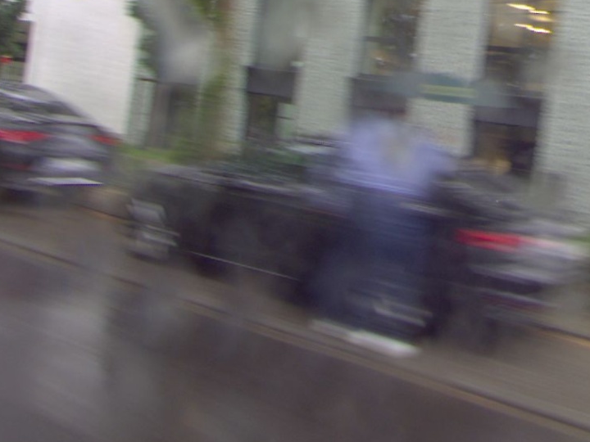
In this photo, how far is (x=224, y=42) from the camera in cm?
1172

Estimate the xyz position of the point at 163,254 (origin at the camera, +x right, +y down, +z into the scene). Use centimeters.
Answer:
(-114, 28, 795)

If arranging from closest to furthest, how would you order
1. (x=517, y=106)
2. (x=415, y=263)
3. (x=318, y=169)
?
1. (x=415, y=263)
2. (x=318, y=169)
3. (x=517, y=106)

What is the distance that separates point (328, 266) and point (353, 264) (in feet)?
0.96

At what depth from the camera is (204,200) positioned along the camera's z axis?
7483mm

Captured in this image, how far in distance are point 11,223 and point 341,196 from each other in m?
4.86

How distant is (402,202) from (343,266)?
64 centimetres

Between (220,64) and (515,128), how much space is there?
10.8 meters

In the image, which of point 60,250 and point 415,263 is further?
point 60,250

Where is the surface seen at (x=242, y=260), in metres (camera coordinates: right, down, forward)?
(-0.41, 0.31, 7.23)

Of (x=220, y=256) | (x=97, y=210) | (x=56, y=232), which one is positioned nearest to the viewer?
(x=220, y=256)

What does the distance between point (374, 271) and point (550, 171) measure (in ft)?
47.3

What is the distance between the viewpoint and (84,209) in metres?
11.1

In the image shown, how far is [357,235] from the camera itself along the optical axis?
5.76 m

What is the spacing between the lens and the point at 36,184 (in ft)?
33.1

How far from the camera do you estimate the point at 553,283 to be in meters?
5.87

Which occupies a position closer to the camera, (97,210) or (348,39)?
(97,210)

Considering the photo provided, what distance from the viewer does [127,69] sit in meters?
35.4

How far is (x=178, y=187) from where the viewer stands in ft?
25.3

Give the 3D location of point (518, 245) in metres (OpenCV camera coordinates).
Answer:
(1.61, 0.19, 5.75)

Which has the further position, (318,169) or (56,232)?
(56,232)

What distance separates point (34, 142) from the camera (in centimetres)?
1021

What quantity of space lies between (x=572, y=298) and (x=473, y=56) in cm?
1575
